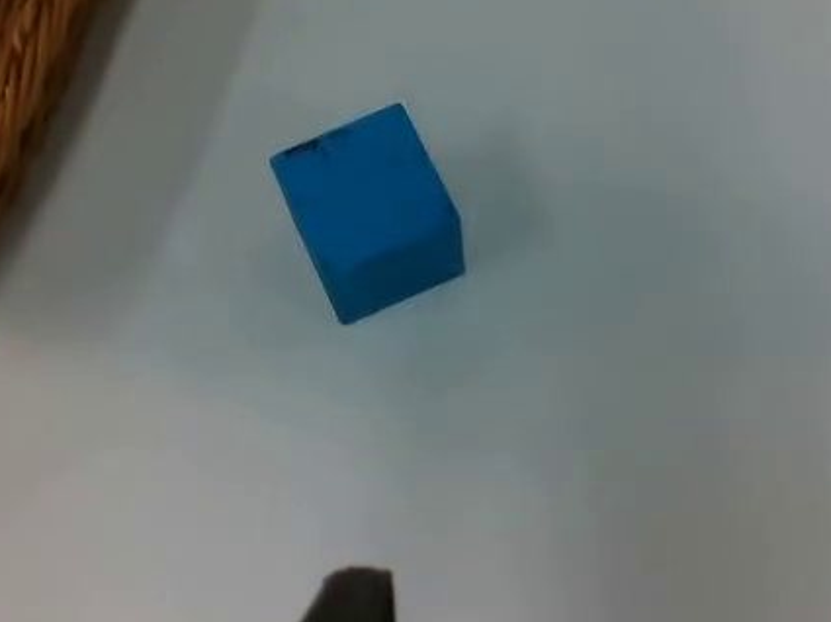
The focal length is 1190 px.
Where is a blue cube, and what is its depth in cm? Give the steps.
Location: (376, 220)
Endpoints: (337, 130), (410, 296)
Apparent size = √((410 − 337)² + (296 − 130)²) = 181 px
True size ≈ 6.4 cm
Depth = focal length × true size ÷ apparent size = 1190 × 6.4 ÷ 181 = 42.1 cm
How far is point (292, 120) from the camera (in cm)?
45.8
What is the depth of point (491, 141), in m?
0.450
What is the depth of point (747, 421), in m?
0.409
